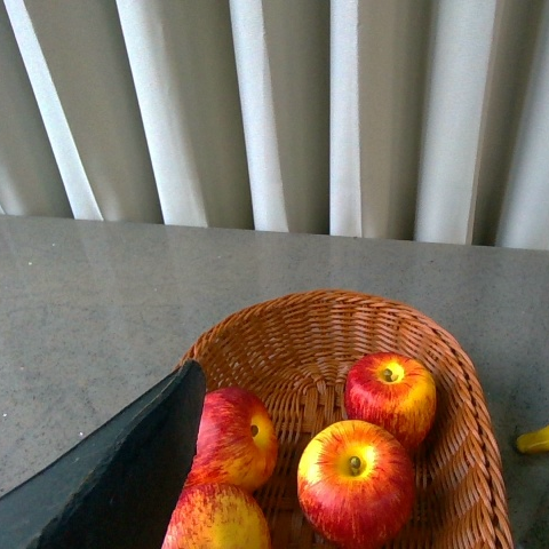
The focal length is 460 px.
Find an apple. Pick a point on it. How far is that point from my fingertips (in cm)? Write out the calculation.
Where the fingertips would meet: pixel (382, 377), depth: about 10.2 cm
Apple: pixel (356, 475), depth: about 26.7 cm
Ahead = object depth - fingertip depth = 26.7 - 10.2 = 16.5 cm
Right of the fingertips: about -0.1 cm
Down from the fingertips: about 9.3 cm
Distance = sqrt(ahead^2 + right^2 + down^2) = sqrt(16.5^2 + (-0.1)^2 + 9.3^2) = 18.9 cm
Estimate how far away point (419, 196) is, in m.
0.665
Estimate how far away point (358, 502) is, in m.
0.255
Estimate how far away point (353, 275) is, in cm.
60.4
